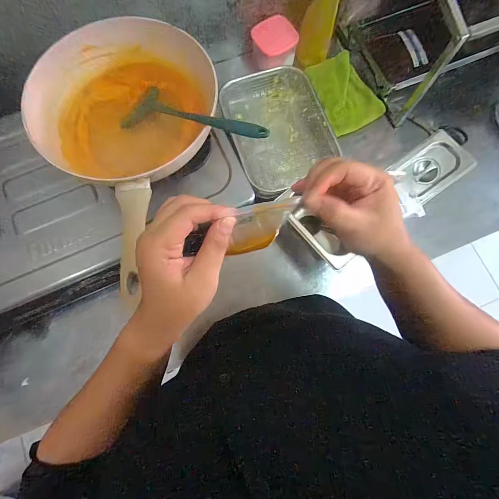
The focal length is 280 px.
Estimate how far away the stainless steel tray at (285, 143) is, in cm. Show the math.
Opposite edges: (238, 77), (290, 186)
Actual span ≈ 27.4 cm
Span in the image = sqrt((290 - 238)^2 + (186 - 77)^2) = 121 px
Depth = focal length * actual span / span in the image = 280 * 27.4 / 121 = 63.4 cm
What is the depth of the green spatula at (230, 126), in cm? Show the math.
Opposite edges: (123, 119), (270, 132)
Actual span ≈ 22.6 cm
Span in the image = sqrt((270 - 123)^2 + (132 - 119)^2) = 148 px
Depth = focal length * actual span / span in the image = 280 * 22.6 / 148 = 42.8 cm
